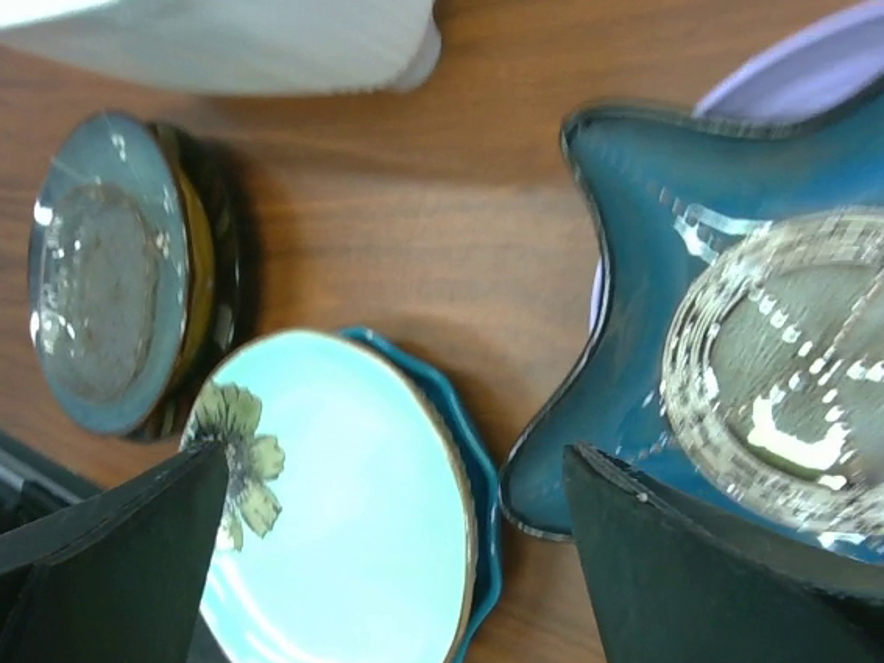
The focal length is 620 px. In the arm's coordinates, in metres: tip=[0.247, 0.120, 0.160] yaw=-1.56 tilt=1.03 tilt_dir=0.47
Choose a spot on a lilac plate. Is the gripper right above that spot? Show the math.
Lilac plate: at (823, 64)
Where the gripper would land: (534, 426)
Gap right in the image ≈ 0.084 m
Gap up in the image ≈ 0.122 m
Image right, in the arm's axes = (cos(yaw), sin(yaw)) = (cos(-1.56), sin(-1.56)) = (0.011, -1.000)
Image up, in the arm's axes = (-sin(yaw), cos(yaw)) = (1.000, 0.011)
Move = gap right × image right + gap up × image up = 0.084 × (0.011, -1.000) + 0.122 × (1.000, 0.011) = (0.123, -0.083) m
New position = tip + move = (0.247, 0.120) + (0.123, -0.083) = (0.370, 0.037) m
Length of the move = √(0.123² + (-0.083)²) = 0.148 m
Lined up (within 0.02 m)? 0.148 ≥ 0.02, so no
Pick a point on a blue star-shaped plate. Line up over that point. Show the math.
Blue star-shaped plate: at (725, 373)
Where the gripper would land: (534, 426)
Gap right in the image ≈ 0.055 m
Gap up in the image ≈ 0.018 m
Image right, in the arm's axes = (cos(yaw), sin(yaw)) = (cos(-1.56), sin(-1.56)) = (0.011, -1.000)
Image up, in the arm's axes = (-sin(yaw), cos(yaw)) = (1.000, 0.011)
Move = gap right × image right + gap up × image up = 0.055 × (0.011, -1.000) + 0.018 × (1.000, 0.011) = (0.019, -0.055) m
New position = tip + move = (0.247, 0.120) + (0.019, -0.055) = (0.266, 0.065) m
Length of the move = √(0.019² + (-0.055)²) = 0.058 m
Lined up before moving (within 0.02 m)? 0.058 ≥ 0.02, so no
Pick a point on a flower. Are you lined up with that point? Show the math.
Flower: at (226, 411)
Where the gripper would land: (534, 426)
Gap right in the image ≈ -0.198 m
Gap up in the image ≈ -0.003 m
Image right, in the arm's axes = (cos(yaw), sin(yaw)) = (cos(-1.56), sin(-1.56)) = (0.011, -1.000)
Image up, in the arm's axes = (-sin(yaw), cos(yaw)) = (1.000, 0.011)
Move = gap right × image right + gap up × image up = -0.198 × (0.011, -1.000) + (-0.003) × (1.000, 0.011) = (-0.005, 0.198) m
New position = tip + move = (0.247, 0.120) + (-0.005, 0.198) = (0.242, 0.318) m
Length of the move = √((-0.005)² + 0.198²) = 0.198 m
Lined up (within 0.02 m)? 0.198 ≥ 0.02, so no
